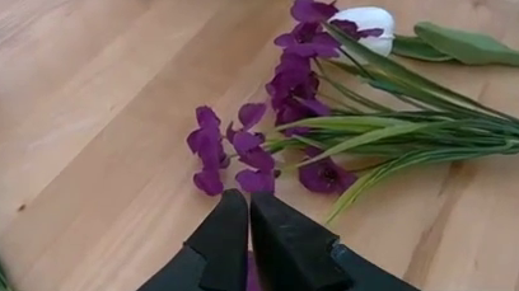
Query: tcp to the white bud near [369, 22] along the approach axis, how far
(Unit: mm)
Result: 179 millimetres
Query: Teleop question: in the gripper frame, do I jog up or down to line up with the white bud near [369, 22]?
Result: Up
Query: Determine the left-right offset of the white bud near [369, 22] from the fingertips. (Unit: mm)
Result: Right: 95 millimetres
